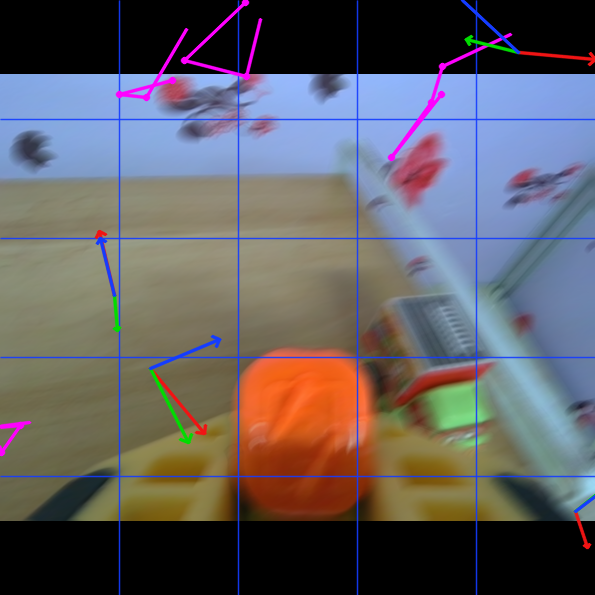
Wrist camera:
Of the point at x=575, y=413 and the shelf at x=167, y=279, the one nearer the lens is the shelf at x=167, y=279.
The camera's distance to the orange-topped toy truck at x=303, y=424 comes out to seven centimetres.
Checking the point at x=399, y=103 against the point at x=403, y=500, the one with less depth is the point at x=403, y=500.
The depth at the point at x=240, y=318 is fifteen centimetres.
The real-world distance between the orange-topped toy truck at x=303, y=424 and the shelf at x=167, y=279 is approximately twelve centimetres.
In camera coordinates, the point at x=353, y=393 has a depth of seven centimetres.
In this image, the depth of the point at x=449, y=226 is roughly fifty-eight centimetres.
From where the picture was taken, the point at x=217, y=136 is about forty-one centimetres away.
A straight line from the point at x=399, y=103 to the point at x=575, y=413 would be fifty-five centimetres long.
